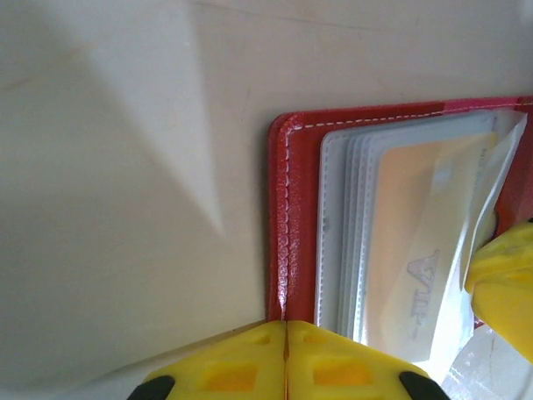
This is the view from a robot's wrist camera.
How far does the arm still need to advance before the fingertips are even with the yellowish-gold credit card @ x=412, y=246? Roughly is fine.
21 mm.
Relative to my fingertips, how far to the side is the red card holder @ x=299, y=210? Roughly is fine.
3 mm right.
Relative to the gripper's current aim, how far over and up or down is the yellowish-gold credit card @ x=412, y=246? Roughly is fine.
38 mm right, 17 mm up.
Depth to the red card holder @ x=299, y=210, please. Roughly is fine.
79 mm.
